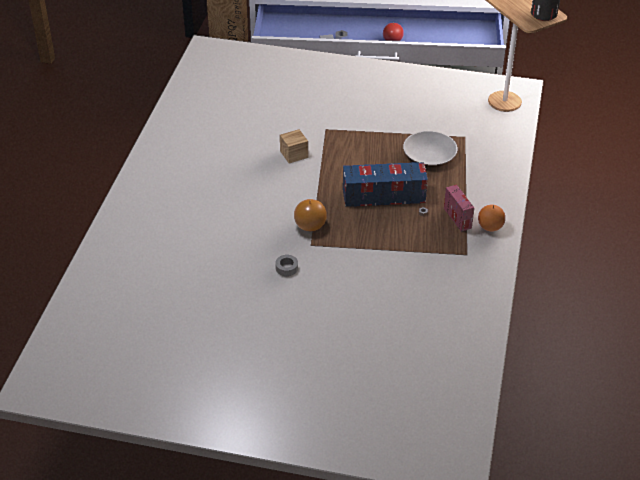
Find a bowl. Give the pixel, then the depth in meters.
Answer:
(430, 147), 2.961 meters

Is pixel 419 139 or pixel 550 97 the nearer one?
pixel 419 139

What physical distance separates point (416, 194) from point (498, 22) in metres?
1.133

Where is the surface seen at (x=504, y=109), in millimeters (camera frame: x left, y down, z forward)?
(-493, -349, 3078)

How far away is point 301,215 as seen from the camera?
105.81 inches

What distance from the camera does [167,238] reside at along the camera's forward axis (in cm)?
271.4

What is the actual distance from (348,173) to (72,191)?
52.08 inches

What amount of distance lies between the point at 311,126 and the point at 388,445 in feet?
3.421

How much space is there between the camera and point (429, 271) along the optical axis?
8.657 ft

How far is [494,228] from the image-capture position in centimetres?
270.8

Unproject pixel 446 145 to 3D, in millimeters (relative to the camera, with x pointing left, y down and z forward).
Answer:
(-325, -243, 2957)

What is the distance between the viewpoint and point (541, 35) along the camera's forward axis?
444.9cm

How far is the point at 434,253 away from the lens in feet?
8.800

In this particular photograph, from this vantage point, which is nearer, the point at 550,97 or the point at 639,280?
the point at 639,280

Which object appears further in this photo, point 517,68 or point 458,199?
point 517,68

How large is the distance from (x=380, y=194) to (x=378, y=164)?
0.077 metres

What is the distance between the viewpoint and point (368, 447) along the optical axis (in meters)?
2.277

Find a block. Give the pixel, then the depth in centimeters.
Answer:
(294, 146), 288.9 centimeters

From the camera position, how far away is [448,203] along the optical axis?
2.759 meters
